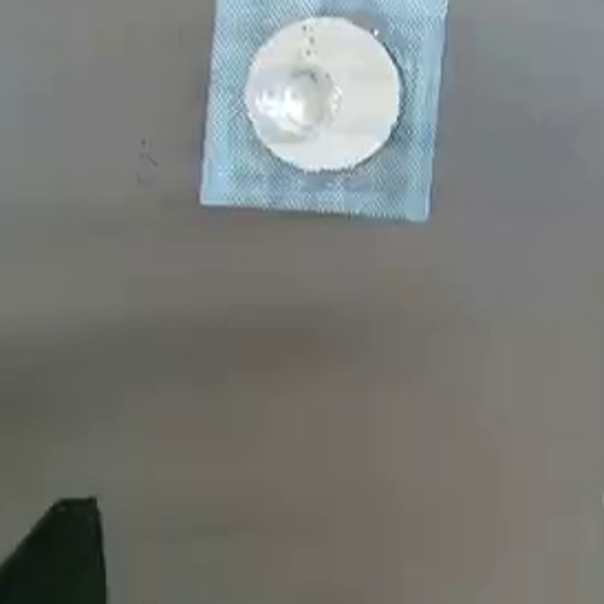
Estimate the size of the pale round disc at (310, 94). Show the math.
Actual span ≈ 8.3 cm
Edge pixels: (245, 94), (400, 94)
Apparent span = 400 - 245 = 155 px
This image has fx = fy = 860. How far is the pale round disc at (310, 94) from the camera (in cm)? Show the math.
Distance from the camera = focal length * actual span / apparent span = 860 * 8.3 / 155 = 46.1 cm
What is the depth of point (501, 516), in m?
0.619
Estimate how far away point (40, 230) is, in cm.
60.3
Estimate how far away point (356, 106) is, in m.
0.460
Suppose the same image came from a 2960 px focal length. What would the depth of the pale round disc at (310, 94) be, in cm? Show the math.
Distance from the camera = focal length * actual span / apparent span = 2960 * 8.3 / 155 = 158.5 cm
